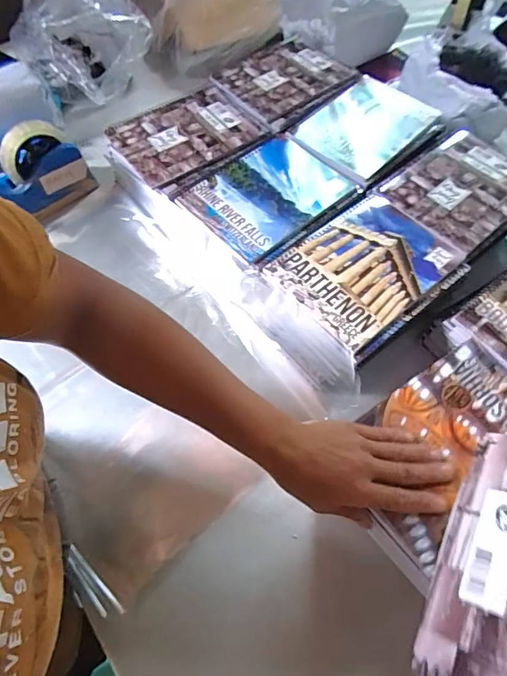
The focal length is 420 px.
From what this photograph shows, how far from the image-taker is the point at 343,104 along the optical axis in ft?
2.098

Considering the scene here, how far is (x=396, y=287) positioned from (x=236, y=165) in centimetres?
27.8

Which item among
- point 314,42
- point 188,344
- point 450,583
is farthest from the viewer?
point 314,42

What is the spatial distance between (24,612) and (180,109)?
2.097 feet

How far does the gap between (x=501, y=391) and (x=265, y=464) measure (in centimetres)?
25.2

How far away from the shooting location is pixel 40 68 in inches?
28.47

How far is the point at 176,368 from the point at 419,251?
33.7cm

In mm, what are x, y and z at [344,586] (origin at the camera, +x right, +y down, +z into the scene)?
(88, 242, 418)

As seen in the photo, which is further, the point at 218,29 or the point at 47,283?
the point at 218,29

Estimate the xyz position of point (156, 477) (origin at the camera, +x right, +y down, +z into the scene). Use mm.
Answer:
(-112, 162, 494)

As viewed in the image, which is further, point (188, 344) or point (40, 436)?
point (188, 344)

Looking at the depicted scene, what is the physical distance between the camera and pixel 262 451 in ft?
1.172

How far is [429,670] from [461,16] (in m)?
0.951

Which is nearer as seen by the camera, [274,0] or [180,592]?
[180,592]

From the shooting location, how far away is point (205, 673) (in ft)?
1.274

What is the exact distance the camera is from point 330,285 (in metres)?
0.488

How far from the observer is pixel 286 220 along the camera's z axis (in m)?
0.537

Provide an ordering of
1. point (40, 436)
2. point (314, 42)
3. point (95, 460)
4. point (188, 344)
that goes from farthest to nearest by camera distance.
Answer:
point (314, 42) > point (95, 460) > point (188, 344) > point (40, 436)

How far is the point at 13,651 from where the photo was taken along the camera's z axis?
0.239m

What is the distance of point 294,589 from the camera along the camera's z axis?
0.422 metres

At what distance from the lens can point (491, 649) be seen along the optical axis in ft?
0.679

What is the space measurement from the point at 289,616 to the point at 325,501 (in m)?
0.140

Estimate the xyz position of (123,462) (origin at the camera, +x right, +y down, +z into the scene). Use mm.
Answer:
(-150, 144, 491)
